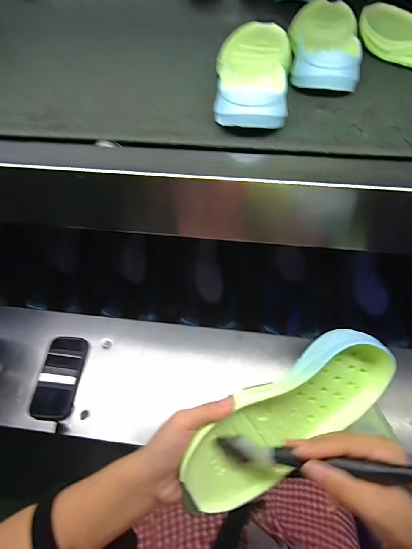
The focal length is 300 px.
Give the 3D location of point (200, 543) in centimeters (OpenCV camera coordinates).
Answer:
(-0.7, 37.0, 42.0)

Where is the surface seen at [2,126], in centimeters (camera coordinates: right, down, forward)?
(-24.3, -17.7, 36.4)

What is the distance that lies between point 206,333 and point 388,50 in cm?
55.0

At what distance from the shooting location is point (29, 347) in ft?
2.11

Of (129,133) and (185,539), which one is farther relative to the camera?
(185,539)

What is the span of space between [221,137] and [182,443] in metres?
0.32

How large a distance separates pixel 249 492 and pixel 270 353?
37.0 cm

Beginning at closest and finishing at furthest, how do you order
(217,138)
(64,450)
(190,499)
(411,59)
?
1. (190,499)
2. (217,138)
3. (411,59)
4. (64,450)

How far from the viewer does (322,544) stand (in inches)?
18.34

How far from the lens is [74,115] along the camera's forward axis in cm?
37.7

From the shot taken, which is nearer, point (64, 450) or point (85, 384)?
point (85, 384)

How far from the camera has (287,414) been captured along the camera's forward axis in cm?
31.3

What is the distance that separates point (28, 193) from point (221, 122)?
622 millimetres

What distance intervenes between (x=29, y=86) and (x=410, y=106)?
0.49 metres

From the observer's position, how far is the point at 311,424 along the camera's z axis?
0.32m

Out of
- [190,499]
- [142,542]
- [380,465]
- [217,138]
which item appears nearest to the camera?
[380,465]

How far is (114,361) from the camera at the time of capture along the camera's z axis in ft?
2.10

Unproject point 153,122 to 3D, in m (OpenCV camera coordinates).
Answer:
(-0.063, -0.182, 0.365)

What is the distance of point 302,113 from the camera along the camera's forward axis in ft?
1.19

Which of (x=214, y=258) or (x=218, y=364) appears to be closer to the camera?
(x=218, y=364)

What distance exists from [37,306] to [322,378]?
2.354 ft

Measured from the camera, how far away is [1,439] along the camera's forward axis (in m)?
1.34

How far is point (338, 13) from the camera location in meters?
0.47
